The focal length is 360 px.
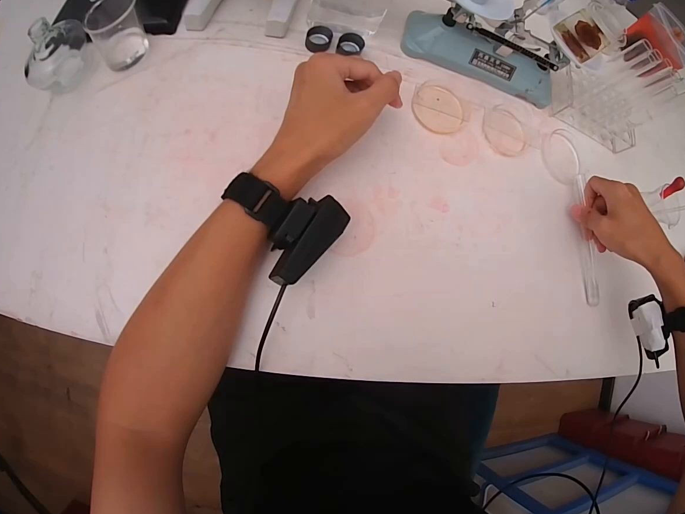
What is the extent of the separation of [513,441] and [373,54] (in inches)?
56.07

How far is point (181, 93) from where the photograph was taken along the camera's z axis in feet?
0.96

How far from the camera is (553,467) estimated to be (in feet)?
2.91

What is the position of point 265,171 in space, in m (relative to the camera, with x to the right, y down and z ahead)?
(-0.055, -0.059, 0.243)

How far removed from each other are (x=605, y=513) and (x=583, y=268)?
76.2 centimetres

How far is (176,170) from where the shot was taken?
28.4 cm

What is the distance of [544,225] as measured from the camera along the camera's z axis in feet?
1.15

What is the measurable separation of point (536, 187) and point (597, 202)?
7.9cm

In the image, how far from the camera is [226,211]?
0.776ft

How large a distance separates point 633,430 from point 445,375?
1.31 m

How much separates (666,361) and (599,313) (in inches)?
4.39

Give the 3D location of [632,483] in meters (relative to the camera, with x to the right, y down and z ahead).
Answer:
(0.823, 0.682, 0.639)

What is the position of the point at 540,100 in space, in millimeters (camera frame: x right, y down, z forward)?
(230, -196, 358)

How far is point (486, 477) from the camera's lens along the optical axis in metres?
0.91

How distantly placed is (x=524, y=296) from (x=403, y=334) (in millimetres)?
140

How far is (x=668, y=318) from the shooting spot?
250 millimetres

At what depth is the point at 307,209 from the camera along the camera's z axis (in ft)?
0.81

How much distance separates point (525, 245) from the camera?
34.4 cm

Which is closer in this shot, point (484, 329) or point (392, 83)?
point (392, 83)
